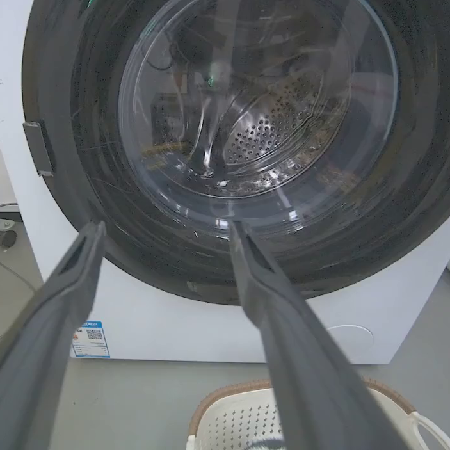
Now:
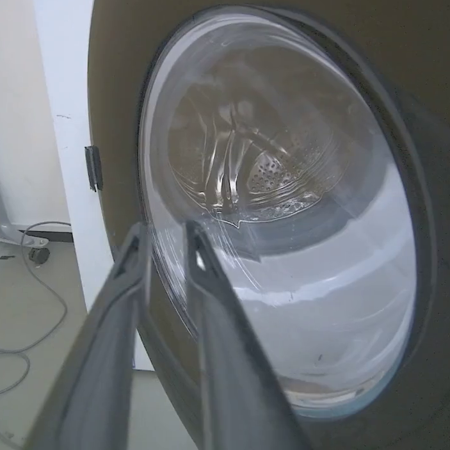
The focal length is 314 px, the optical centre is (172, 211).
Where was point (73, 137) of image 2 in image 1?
[9, 109]
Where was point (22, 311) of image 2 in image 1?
out of view
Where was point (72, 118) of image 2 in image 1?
[4, 84]
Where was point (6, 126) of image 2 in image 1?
out of view
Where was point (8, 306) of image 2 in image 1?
out of view
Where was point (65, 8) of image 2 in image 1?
out of view
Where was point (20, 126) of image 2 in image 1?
out of view
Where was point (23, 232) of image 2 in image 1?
out of view
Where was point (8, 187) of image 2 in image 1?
out of view
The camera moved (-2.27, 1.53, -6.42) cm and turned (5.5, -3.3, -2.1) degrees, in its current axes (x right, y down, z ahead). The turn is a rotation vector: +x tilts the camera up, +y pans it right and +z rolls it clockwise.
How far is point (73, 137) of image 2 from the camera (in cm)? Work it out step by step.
Match in image 1: (9, 109)
Lens distortion: small
Corrected for the turn = (9, 109) rotated by (-5.5, 3.3, 2.1) degrees = (38, 138)
Disparity in x = 38 − 73 = -35 px
Pixels from centre = 38 − 172 = -134 px
Depth = (focal length × move right − pixels from centre × move ahead) ÷ disparity = (314 × (-2.27) − (-134) × (-6.42)) ÷ (-35) = (-712.78 − 860.28) ÷ (-35) = -1573.06 ÷ (-35) = 44.9 cm
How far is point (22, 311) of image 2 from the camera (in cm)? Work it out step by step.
Match in image 1: out of view, so can't triangulate
Depth by eye ≈ 86.3 cm
